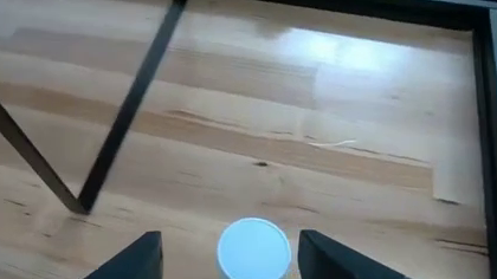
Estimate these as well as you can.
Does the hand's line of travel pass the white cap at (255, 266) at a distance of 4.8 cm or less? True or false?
true
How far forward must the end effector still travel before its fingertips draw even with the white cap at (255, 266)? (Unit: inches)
0.7 in
